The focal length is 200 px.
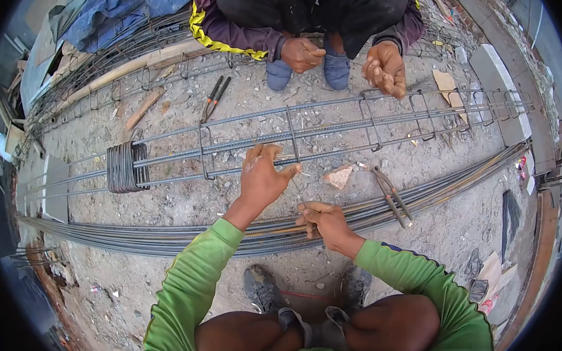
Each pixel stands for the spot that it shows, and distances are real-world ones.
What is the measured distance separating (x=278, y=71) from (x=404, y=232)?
2.446 feet

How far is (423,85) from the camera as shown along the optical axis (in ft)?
2.04

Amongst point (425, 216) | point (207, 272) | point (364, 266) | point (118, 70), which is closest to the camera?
point (207, 272)

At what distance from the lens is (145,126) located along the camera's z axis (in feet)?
2.28

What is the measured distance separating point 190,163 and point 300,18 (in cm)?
59.9

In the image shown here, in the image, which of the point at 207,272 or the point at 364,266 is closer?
the point at 207,272

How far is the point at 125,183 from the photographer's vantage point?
0.44 meters

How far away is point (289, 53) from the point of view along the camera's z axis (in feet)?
1.22

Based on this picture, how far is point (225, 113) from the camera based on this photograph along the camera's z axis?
674 mm

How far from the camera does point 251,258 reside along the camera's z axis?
58.3 cm

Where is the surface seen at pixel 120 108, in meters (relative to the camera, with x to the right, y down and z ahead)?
(-0.825, -0.312, 0.703)

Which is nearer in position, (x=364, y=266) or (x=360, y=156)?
(x=364, y=266)

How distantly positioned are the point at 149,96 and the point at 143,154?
15.47 inches

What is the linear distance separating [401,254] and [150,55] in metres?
1.17

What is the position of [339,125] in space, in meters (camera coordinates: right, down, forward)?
(0.149, -0.123, 0.469)

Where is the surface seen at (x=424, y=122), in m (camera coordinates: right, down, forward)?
(0.598, -0.196, 0.626)

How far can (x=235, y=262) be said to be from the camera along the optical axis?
0.58 meters

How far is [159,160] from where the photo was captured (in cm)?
44.8

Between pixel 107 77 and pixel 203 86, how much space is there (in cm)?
66.0

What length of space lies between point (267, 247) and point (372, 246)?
1.114 feet

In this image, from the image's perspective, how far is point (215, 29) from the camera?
339 mm

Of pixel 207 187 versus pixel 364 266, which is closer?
pixel 364 266

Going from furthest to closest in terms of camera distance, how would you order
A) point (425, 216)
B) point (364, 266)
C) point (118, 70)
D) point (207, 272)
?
1. point (118, 70)
2. point (425, 216)
3. point (364, 266)
4. point (207, 272)
